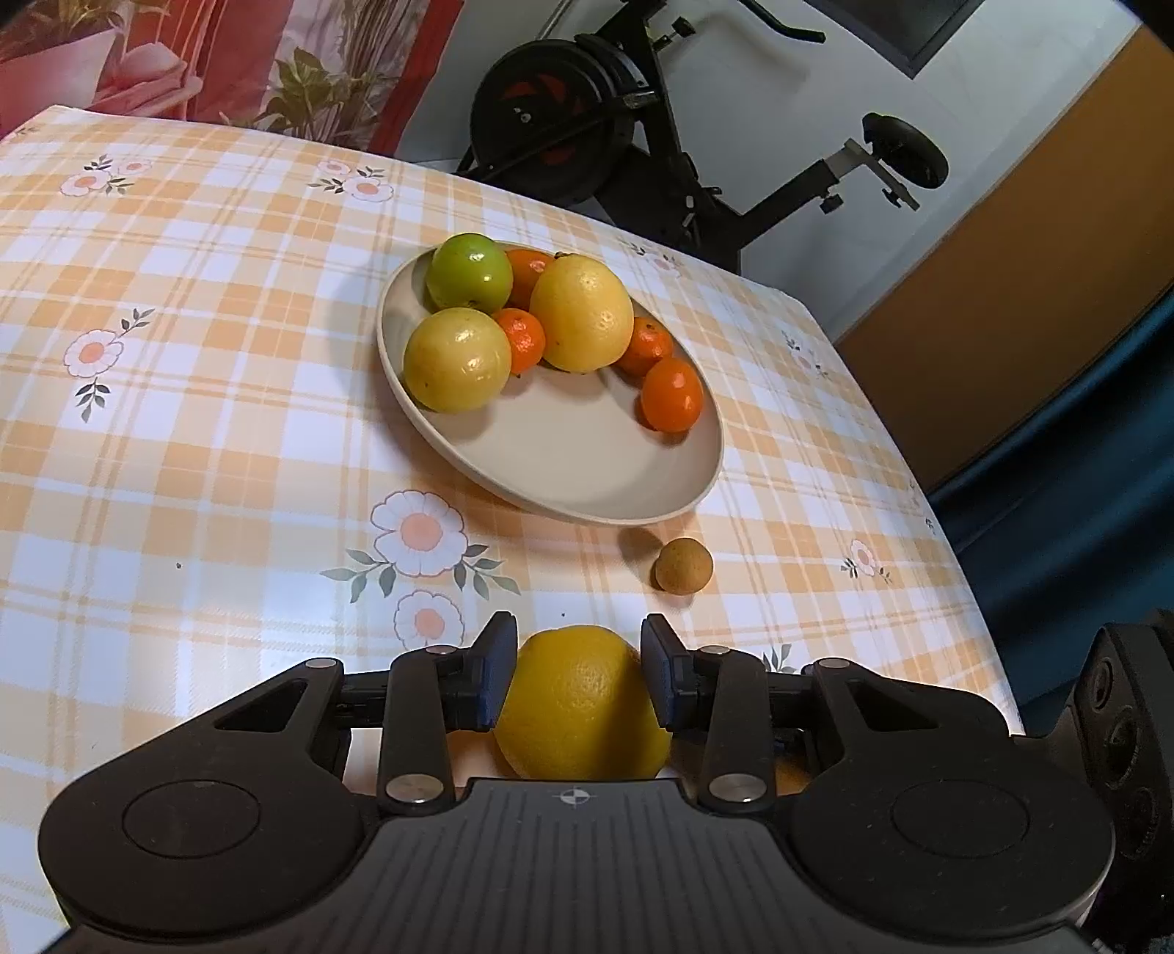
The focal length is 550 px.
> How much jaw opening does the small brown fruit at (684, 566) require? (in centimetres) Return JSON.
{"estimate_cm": 2.7}
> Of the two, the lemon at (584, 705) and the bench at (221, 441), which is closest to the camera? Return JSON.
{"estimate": "lemon"}
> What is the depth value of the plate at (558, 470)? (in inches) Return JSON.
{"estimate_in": 10.1}
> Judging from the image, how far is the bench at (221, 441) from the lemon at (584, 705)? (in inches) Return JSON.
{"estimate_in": 6.6}
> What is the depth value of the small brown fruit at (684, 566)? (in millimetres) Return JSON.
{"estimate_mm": 239}
